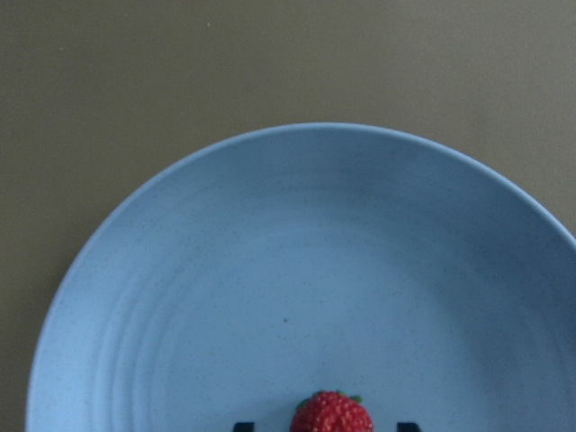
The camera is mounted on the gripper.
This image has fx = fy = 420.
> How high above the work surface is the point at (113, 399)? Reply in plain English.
The point at (113, 399) is 0.016 meters above the work surface.
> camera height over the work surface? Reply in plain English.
The camera is 0.179 meters above the work surface.
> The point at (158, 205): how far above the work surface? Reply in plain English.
Relative to the work surface, the height of the point at (158, 205) is 0.030 meters.
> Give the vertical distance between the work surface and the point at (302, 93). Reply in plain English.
Measured up from the work surface, the point at (302, 93) is at 0.000 meters.
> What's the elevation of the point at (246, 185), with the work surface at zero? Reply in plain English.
The point at (246, 185) is 0.020 meters above the work surface.
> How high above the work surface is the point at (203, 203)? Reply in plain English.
Relative to the work surface, the height of the point at (203, 203) is 0.022 meters.
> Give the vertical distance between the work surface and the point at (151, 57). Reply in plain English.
The point at (151, 57) is 0.000 meters above the work surface.
